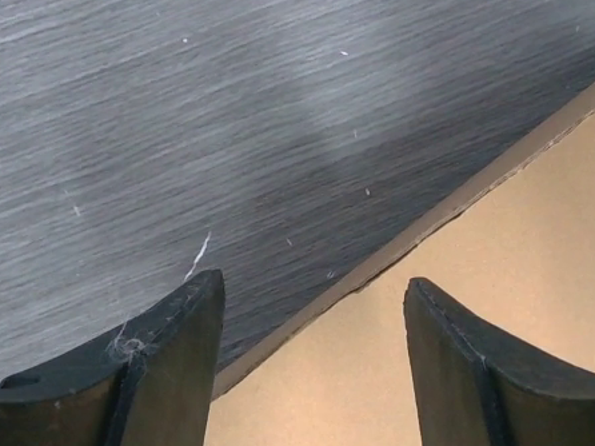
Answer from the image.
The cardboard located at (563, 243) is to the right of the end effector, true?
Answer: yes
Estimate the distance between the camera and the cardboard. (in millimetres)
Answer: 257 millimetres
